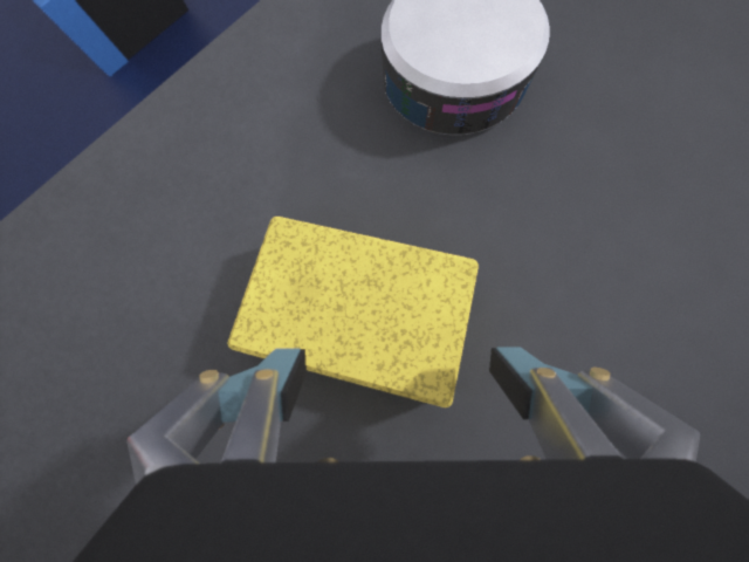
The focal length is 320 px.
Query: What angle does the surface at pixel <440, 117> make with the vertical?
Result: 0 deg
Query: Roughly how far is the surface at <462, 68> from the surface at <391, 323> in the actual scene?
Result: 5.0 inches
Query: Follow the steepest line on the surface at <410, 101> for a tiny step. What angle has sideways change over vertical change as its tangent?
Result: 0 deg
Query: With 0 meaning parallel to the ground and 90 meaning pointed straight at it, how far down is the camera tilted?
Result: 76 deg
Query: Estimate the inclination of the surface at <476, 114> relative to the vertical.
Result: 0 deg
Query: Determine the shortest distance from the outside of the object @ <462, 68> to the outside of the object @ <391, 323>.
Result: 3.0 inches
